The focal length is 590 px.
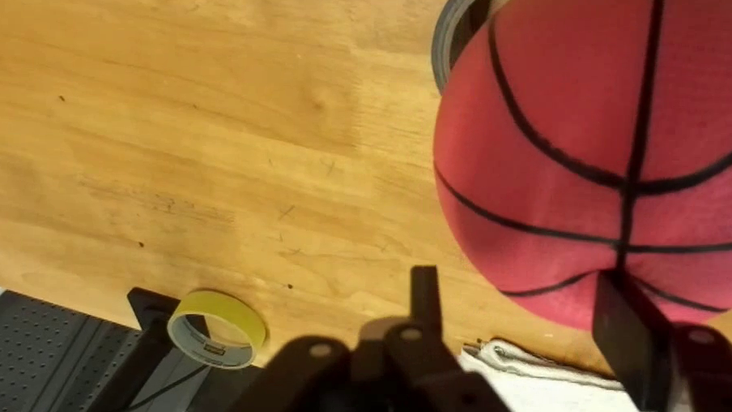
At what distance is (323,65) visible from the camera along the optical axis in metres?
0.337

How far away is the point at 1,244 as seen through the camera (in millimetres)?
613

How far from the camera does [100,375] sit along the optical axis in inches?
47.75

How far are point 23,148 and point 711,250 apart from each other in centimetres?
50.0

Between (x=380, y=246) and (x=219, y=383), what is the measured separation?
3.661 ft

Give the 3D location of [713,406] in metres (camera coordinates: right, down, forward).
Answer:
(0.055, 0.032, 0.090)

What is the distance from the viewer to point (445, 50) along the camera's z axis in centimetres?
25.1

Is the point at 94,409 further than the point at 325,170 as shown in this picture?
Yes

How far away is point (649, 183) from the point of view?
14.2cm

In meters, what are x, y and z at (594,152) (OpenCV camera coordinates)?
(0.057, -0.013, 0.145)

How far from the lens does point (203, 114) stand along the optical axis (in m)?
0.397

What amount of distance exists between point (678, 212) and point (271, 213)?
0.332 meters

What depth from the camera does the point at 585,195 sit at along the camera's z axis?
0.484 feet

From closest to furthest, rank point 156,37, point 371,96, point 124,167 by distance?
point 371,96 → point 156,37 → point 124,167

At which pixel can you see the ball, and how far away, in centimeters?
(608, 122), 14.2 centimeters

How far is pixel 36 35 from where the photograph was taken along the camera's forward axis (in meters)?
0.402

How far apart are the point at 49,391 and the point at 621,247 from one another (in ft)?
3.867

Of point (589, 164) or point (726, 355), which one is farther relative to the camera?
point (589, 164)
